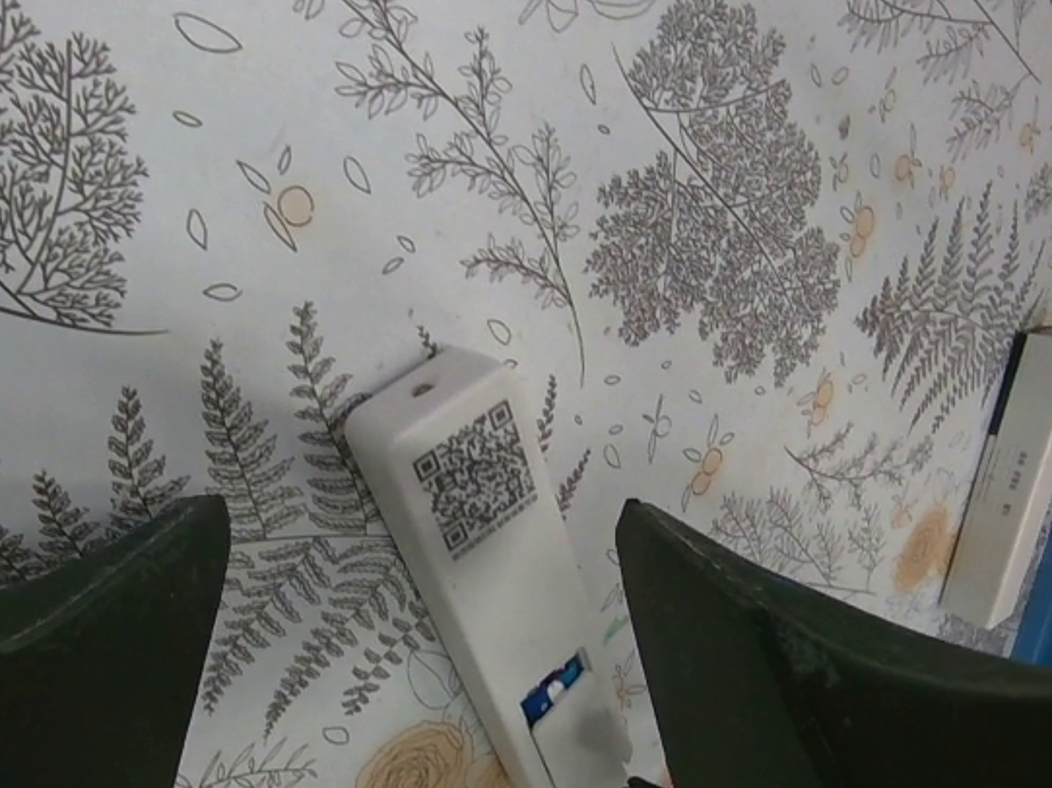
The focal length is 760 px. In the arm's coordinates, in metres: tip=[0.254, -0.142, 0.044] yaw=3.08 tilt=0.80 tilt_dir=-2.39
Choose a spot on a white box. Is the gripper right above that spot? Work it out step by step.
White box: at (1023, 449)
Where the gripper would land: (402, 505)
Error right in the image ≈ 0.344 m
Error up in the image ≈ -0.059 m, ignoring height (the point only appears above the landing spot because of the viewpoint)
Image right, in the arm's axes = (cos(yaw), sin(yaw)) = (cos(3.08), sin(3.08)) = (-0.998, 0.062)
Image up, in the arm's axes = (-sin(yaw), cos(yaw)) = (-0.062, -0.998)
Move = error right × image right + error up × image up = 0.344 × (-0.998, 0.062) + (-0.059) × (-0.062, -0.998) = (-0.340, 0.080) m
Goal = tip + move = (0.254, -0.142) + (-0.340, 0.080) = (-0.086, -0.062) m
Distance to move = √((-0.340)² + 0.080²) = 0.349 m
Lined up (within 0.02 m)? 0.349 ≥ 0.02, so no
